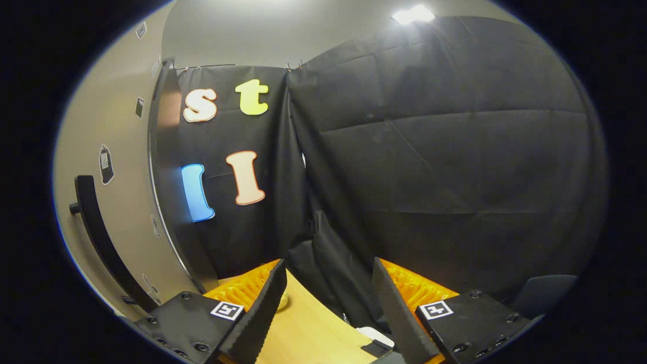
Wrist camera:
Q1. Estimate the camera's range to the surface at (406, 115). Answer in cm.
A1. approximately 54.5 centimeters

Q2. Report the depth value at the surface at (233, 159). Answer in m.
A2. approximately 0.811 meters

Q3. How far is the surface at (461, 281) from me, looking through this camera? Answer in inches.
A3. approximately 17.3 inches

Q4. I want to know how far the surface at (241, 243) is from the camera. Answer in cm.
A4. approximately 82.4 centimeters

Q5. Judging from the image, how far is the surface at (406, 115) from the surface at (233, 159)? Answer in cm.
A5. approximately 75.9 centimeters

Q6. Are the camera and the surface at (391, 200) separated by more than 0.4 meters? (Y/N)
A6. Y

